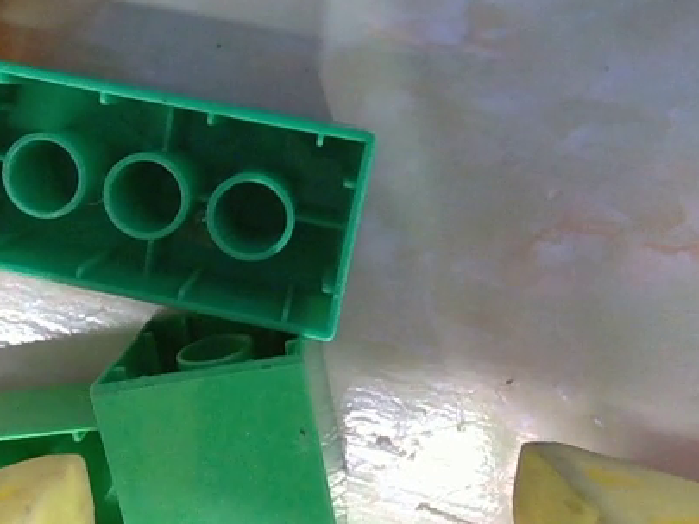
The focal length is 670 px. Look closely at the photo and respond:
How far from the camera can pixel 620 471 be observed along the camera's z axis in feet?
0.28

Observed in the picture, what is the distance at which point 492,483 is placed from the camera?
135mm

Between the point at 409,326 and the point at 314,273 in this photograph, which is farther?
the point at 409,326

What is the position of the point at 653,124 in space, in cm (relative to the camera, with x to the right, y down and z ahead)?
(5.2, -2.4, 11.9)

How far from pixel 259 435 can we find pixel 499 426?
2.12 inches

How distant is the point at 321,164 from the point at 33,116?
49mm

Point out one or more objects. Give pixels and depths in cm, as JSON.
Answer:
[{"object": "small green brick", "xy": [225, 485], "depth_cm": 10.0}, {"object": "long green brick", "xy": [145, 197], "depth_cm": 10.5}]

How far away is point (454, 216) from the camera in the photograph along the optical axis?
0.401 ft

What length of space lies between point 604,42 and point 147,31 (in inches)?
3.10

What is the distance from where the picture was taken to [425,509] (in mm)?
136

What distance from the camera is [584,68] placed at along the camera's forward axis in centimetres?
11.6

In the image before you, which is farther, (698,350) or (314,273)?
(698,350)

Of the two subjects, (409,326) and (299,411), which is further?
(409,326)

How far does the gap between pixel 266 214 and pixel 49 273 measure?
0.04m

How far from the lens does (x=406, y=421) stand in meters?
0.13

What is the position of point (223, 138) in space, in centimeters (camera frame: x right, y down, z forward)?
(-2.1, -2.1, 11.1)

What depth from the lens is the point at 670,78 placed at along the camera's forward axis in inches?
4.61

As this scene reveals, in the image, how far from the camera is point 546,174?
0.396ft
